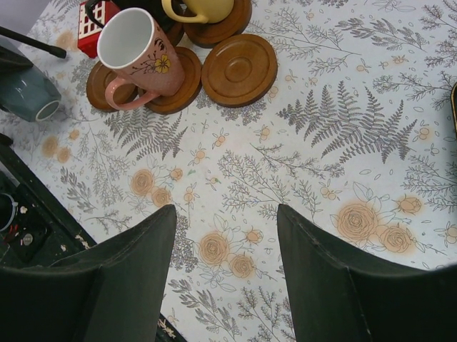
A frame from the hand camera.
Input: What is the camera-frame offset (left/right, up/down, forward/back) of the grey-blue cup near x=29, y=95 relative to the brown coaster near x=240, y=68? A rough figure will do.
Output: left by 12 in, down by 1 in, forward by 1 in
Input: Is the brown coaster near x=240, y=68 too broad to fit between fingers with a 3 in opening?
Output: yep
